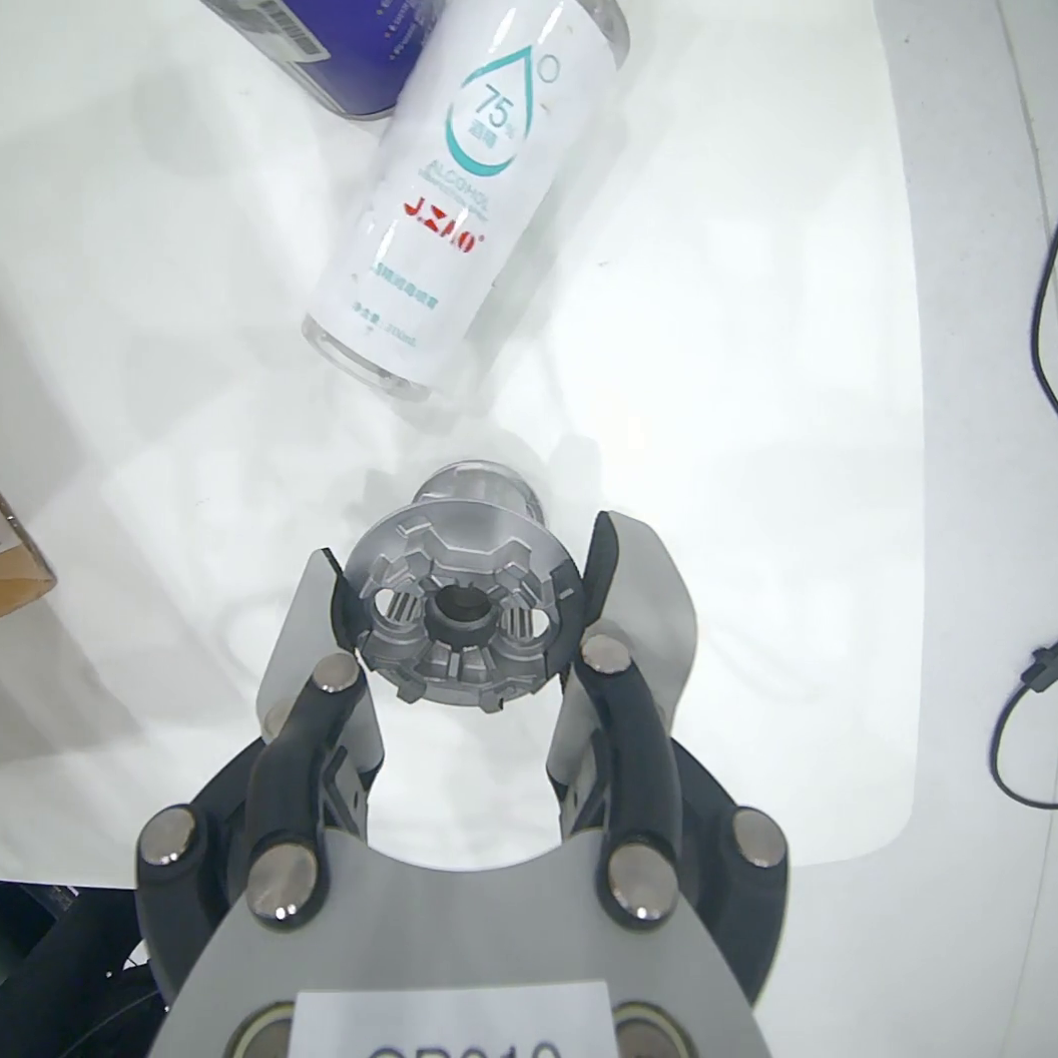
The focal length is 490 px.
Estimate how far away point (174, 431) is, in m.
0.181
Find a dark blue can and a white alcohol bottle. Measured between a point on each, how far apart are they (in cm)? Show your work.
Dark blue can: at (329, 51), depth ≈ 9.6 cm
White alcohol bottle: at (459, 190), depth ≈ 10.5 cm
Gap in the image plane ≈ 3.8 cm
Depth gap = 10.5 - 9.6 = 0.9 cm
Distance = √(gap in the image plane² + depth gap²) = √(3.8² + 0.9²) = 3.9 cm
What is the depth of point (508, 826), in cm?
22.4
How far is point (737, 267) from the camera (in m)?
0.132
